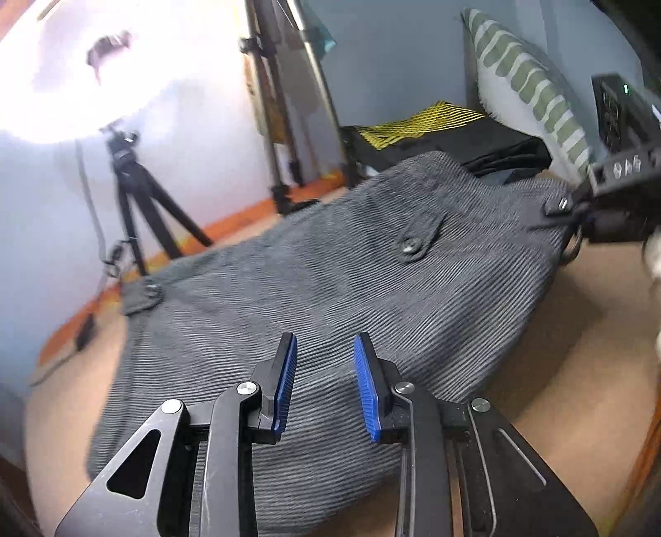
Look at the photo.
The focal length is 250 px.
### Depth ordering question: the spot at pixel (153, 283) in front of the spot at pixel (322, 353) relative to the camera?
no

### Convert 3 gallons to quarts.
12 quarts

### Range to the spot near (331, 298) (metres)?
~0.187 meters

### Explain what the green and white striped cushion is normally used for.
It is normally used to rest or lean on comfortably.

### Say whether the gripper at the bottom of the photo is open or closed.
The gripper is open, with a gap between its two blue-padded fingers.

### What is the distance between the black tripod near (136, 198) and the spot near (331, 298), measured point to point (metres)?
~0.221 meters

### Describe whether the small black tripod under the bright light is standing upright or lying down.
Standing upright

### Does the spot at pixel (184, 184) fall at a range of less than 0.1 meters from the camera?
no

